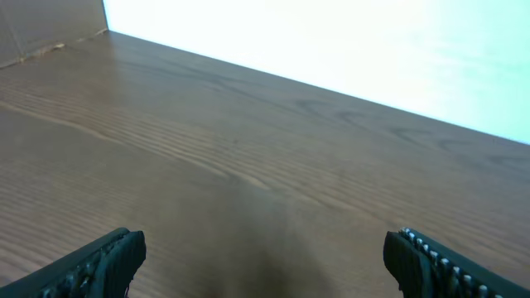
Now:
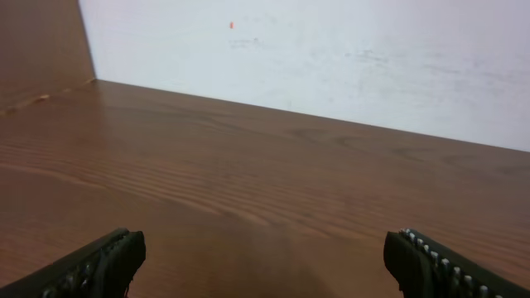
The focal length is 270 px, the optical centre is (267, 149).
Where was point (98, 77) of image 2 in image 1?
[110, 28]
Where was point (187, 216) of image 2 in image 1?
[198, 176]
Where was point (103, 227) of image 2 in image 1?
[124, 179]
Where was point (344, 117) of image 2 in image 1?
[350, 92]
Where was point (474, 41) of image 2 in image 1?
[490, 29]
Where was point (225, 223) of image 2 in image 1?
[231, 184]
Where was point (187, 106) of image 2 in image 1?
[198, 67]
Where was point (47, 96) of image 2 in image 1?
[62, 45]
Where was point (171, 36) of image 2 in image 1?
out of view
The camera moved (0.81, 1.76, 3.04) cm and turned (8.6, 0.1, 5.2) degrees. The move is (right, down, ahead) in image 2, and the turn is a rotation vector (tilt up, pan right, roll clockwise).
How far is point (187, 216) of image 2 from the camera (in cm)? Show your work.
Match in image 1: (198, 176)
Lens distortion: small
Without the rotation = (198, 176) rotated by (-8.6, -0.1, -5.2) degrees = (200, 224)
Shift in x = 200 - 187 = 13 px
Pixels from centre = 200 - 267 = -67 px
Depth = (focal length · move right - pixels from centre · move ahead) / shift = (270 · 0.81 - (-67) · 3.04) / 13 = (218.7 - (-203.68)) / 13 = 422.38 / 13 = 32.5 cm
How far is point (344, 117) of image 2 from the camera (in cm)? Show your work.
Match in image 1: (350, 92)
Lens distortion: small
Without the rotation = (350, 92) rotated by (-8.6, -0.1, -5.2) degrees = (344, 126)
Shift in y = 126 - 117 = 9 px, too small to triangulate
Estimated depth ≈ 60.8 cm
